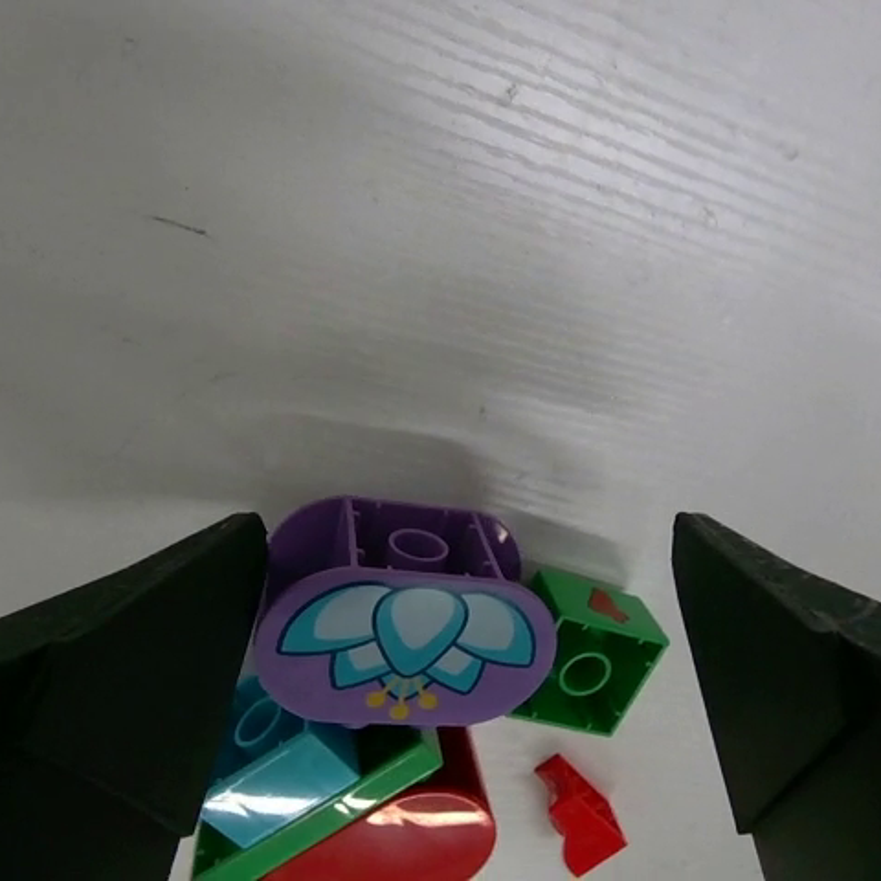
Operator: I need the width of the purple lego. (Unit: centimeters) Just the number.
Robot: 6
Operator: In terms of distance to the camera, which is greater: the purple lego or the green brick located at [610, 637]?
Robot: green brick
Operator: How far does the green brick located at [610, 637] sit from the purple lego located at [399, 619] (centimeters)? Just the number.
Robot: 6
